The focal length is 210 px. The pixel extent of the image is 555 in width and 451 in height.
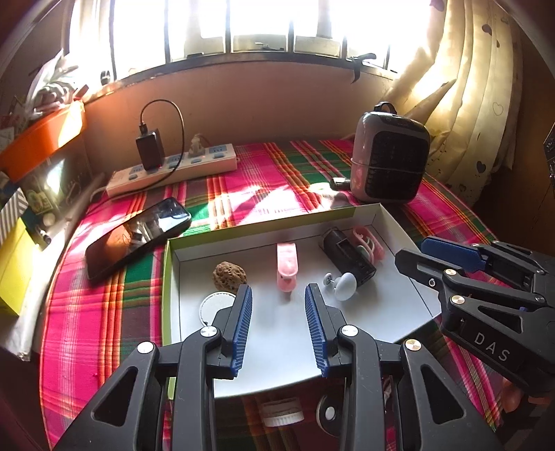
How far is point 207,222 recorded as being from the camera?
0.26 metres

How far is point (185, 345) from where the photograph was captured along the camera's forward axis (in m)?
0.07

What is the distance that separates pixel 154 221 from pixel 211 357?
0.23 metres

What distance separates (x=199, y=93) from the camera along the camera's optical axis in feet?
1.22

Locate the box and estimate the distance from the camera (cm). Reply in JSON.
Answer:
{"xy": [271, 227], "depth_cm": 21.4}

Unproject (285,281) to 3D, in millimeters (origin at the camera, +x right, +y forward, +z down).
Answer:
(8, 189, 41)

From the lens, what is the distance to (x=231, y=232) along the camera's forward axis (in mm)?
204

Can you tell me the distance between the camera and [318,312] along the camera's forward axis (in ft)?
0.30

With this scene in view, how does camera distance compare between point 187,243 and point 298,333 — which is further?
point 187,243

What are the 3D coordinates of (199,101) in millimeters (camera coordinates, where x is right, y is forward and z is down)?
(-173, 385, -298)

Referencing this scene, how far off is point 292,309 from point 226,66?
0.48 meters

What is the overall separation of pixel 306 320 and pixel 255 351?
5.0cm

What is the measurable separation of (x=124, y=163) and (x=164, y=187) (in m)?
0.23

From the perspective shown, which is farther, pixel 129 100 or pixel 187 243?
pixel 129 100

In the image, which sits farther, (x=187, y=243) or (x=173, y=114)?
(x=173, y=114)

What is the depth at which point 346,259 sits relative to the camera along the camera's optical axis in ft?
0.64

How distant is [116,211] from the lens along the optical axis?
28.3 cm

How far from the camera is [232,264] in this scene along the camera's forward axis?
0.587 feet
